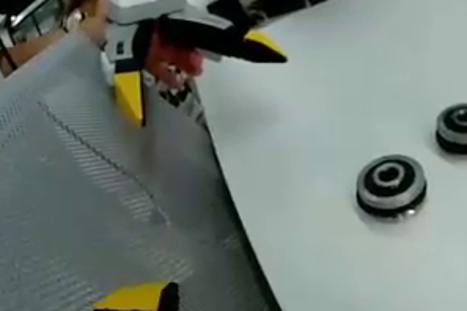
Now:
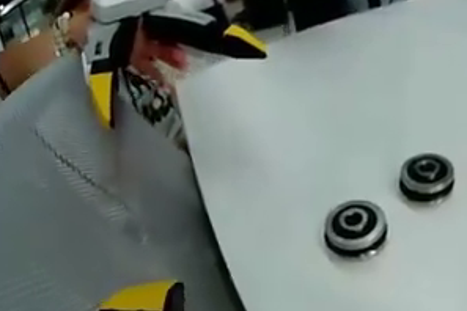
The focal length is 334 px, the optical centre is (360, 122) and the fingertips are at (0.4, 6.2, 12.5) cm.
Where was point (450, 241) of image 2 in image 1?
out of view
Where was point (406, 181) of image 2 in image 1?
[443, 132]
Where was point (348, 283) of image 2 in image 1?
[384, 247]
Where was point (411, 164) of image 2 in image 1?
[447, 114]
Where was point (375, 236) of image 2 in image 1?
[413, 193]
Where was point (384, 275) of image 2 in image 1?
[423, 237]
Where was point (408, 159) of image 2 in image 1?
[443, 110]
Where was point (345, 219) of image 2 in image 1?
[379, 175]
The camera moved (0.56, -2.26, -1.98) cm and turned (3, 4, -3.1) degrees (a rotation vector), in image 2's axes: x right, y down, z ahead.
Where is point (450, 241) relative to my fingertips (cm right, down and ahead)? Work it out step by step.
Same point in image 1: out of view, so can't triangulate
Estimated depth ≈ 21.5 cm
Right of the camera ≈ 6.2 cm
Down from the camera ≈ 8.2 cm
From the fingertips = (right, down, depth) - fingertips = (6.2, 8.2, 21.5) - (0.4, 6.2, 12.5) = (5.8, 2.0, 9.0) cm
Is that point where the fingertips would close? no
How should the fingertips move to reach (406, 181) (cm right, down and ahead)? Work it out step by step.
Same point in image 1: (443, 132)
Lens distortion: small
With the camera's turn undone = (443, 132) rotated by (-3, -4, 3.1) degrees = (418, 153)
Shift in y = 153 - 181 = -28 px
Pixels from centre = 153 - 122 = 31 px
Depth = (focal length · move down - pixels from centre · move ahead) / shift = (334 · (-2.26) - 31 · (-1.98)) / (-28) = (-754.84 - (-61.38)) / (-28) = -693.46 / (-28) = 24.8 cm
Right of the camera = (x - centre x) · depth / focal length = (406 - 360) · 24.8 / 334 = 3.4 cm
Down from the camera = (y - centre y) · depth / focal length = (181 - 122) · 24.8 / 334 = 4.4 cm
From the fingertips = (right, down, depth) - fingertips = (3.4, 4.4, 24.8) - (0.4, 6.2, 12.5) = (3.0, -1.8, 12.3) cm
Is that point where the fingertips would close? no
